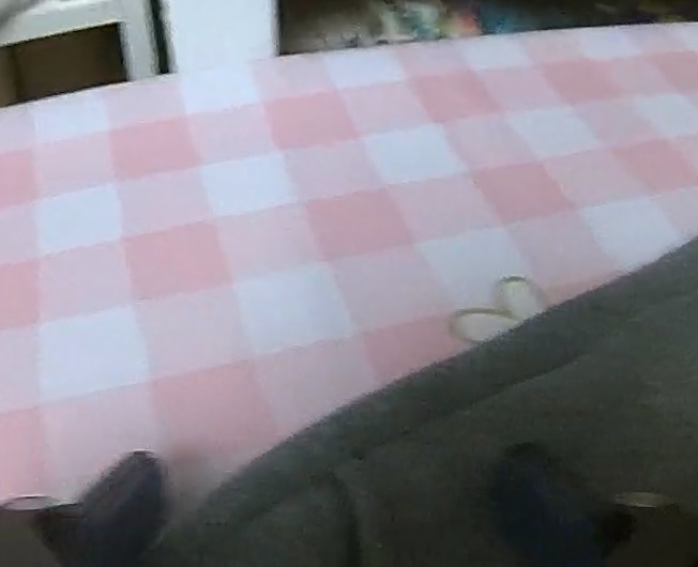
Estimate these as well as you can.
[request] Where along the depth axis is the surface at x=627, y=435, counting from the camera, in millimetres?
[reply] 157 mm
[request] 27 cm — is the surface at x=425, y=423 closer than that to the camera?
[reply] yes
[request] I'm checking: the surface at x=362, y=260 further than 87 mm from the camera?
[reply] yes
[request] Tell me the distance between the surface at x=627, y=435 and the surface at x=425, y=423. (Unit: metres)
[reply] 0.043 m
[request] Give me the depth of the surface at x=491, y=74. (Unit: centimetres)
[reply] 28.0 cm
